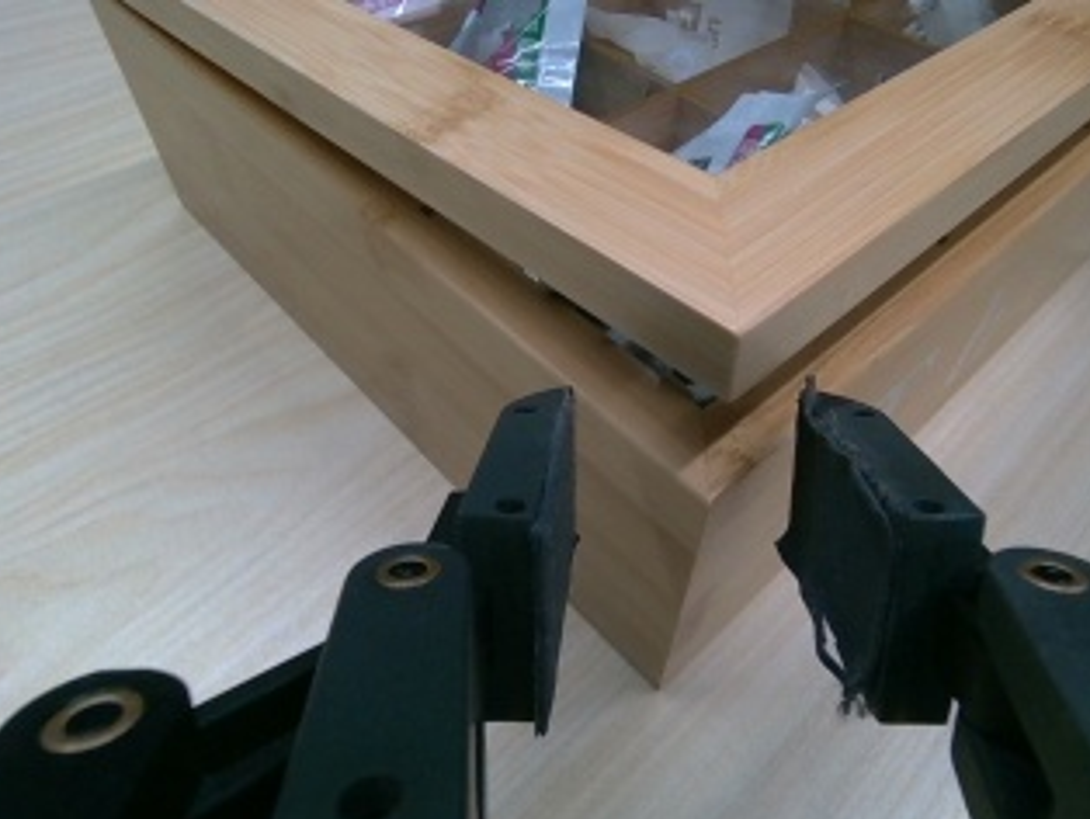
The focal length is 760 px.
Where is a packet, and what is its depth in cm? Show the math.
Location: (518, 36)
Edges: (457, 35), (577, 52)
Size in pixels = √((577 − 457)² + (52 − 35)²) = 121 px
Physical size ≈ 3.0 cm
Depth = focal length × physical size ÷ size in pixels = 760 × 3.0 ÷ 121 = 18.8 cm
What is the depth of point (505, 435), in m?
0.09
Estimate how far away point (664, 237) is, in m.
0.09
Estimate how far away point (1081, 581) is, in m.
0.07
